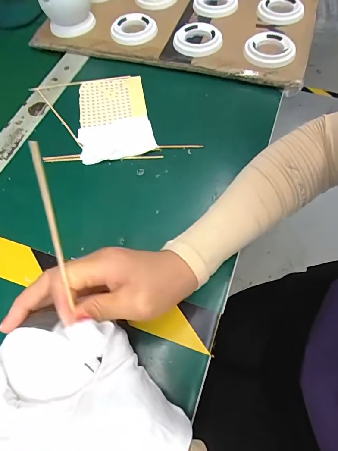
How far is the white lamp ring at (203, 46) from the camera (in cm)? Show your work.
Edge pixels: (172, 40), (222, 40)
True size ≈ 7.3 cm
Size in the image = 222 - 172 = 50 px
Focal length ≈ 320 px
Depth = focal length × true size / size in the image = 320 × 7.3 / 50 = 46.7 cm
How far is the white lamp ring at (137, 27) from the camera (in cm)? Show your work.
Edge pixels: (110, 29), (157, 29)
True size ≈ 7.5 cm
Size in the image = 157 - 110 = 47 px
Depth = focal length × true size / size in the image = 320 × 7.5 / 47 = 51.1 cm
